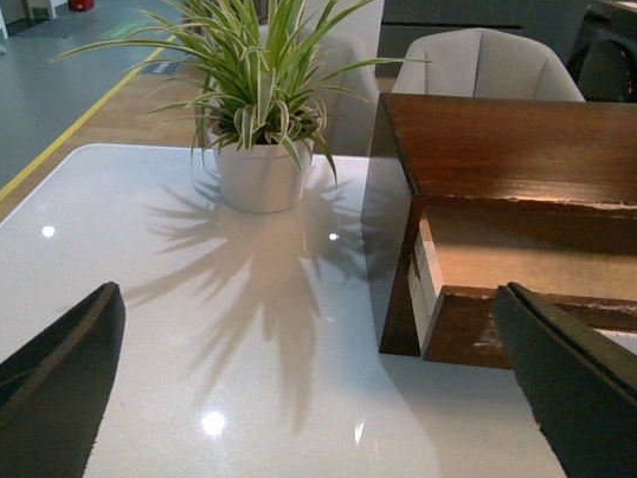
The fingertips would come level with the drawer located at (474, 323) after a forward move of 165mm.
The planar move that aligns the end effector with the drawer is 141mm right and 171mm down.
